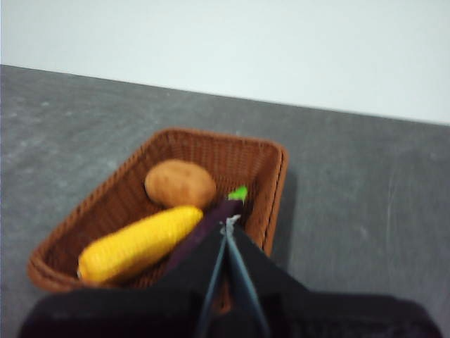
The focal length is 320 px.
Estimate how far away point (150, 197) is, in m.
0.384
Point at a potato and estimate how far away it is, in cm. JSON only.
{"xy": [176, 182], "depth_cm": 35.5}
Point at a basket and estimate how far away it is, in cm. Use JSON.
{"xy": [236, 161], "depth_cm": 45.9}
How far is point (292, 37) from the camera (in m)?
0.669
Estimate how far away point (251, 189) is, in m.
0.446
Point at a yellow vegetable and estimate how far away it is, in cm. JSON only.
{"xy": [117, 256], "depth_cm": 27.8}
